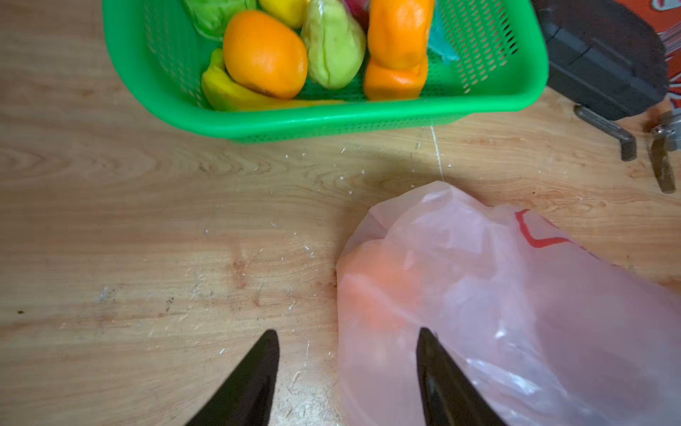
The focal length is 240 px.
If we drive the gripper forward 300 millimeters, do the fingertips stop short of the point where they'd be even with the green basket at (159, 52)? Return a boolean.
false
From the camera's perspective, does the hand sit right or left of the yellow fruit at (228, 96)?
right
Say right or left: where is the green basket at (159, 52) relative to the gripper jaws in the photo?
left
